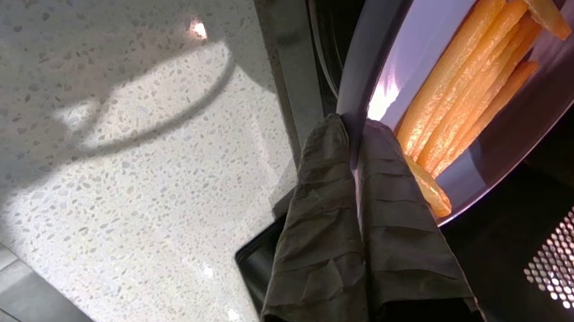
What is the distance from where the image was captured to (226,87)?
0.807 feet

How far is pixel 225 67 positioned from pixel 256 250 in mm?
166

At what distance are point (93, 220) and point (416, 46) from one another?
0.185 metres

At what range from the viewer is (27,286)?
1.266m

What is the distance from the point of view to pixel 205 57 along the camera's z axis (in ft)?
0.738

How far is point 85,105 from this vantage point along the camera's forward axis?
197 mm

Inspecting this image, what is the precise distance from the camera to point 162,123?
23.0 cm

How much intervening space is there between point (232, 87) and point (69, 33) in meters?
0.092

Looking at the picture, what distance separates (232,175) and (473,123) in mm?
160

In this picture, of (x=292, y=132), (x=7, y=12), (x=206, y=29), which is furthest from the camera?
(x=292, y=132)

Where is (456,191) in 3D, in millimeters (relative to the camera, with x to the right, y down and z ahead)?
(88, 16, 218)

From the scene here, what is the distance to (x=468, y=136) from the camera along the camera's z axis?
194 mm

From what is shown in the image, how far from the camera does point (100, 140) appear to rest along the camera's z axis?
212 millimetres

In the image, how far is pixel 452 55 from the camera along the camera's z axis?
0.167 m

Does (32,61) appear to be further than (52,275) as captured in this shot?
No

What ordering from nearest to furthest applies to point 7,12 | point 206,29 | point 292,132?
point 7,12 → point 206,29 → point 292,132

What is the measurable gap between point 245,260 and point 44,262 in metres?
0.155

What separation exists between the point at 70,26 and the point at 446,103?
15.4 centimetres

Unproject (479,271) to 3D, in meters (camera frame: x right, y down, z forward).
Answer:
(0.109, 0.063, 0.239)

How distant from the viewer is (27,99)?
0.180 metres

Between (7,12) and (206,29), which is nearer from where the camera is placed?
(7,12)

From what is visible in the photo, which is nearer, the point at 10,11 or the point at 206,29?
the point at 10,11

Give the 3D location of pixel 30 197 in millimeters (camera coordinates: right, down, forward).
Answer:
(-117, 17, 205)
